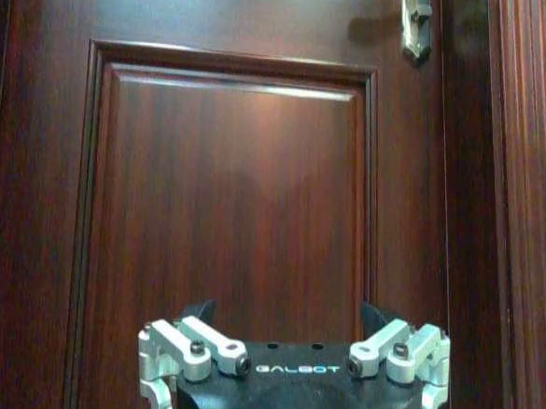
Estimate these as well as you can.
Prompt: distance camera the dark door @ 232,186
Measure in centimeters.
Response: 46.5 cm.

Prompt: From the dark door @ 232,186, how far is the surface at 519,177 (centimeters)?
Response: 38.1 cm.

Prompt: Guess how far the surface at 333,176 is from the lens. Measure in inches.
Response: 19.0 in.

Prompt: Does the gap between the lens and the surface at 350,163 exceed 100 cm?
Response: No.

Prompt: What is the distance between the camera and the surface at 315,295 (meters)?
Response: 0.462 m.

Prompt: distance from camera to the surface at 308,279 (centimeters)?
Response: 46.3 cm.

